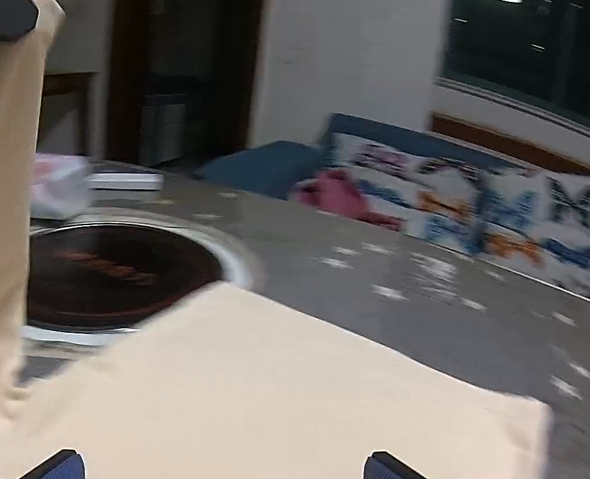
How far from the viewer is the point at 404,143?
1892mm

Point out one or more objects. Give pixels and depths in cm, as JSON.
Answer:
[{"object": "cream shirt", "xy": [256, 404], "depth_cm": 27.2}, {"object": "round cooktop", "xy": [119, 272], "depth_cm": 42.4}]

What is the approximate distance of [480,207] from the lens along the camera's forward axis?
1.77 metres

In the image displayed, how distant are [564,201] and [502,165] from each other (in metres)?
0.29

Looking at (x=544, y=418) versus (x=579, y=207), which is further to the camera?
(x=579, y=207)

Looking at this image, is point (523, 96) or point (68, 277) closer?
point (68, 277)

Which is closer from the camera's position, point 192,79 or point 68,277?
point 68,277

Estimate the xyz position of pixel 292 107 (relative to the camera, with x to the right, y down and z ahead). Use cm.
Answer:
(0.2, -59.8, 214.1)

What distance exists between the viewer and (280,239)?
1.827 ft

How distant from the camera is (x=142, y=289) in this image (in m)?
0.40

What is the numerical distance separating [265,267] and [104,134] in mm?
2277

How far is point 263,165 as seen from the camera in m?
1.52

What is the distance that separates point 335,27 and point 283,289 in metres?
1.85

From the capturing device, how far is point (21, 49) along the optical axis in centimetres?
11.9

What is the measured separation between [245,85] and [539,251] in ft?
4.70

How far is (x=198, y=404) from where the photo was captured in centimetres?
26.2

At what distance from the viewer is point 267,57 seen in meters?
2.11

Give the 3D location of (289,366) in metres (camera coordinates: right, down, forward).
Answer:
(-0.003, 0.083, 0.314)
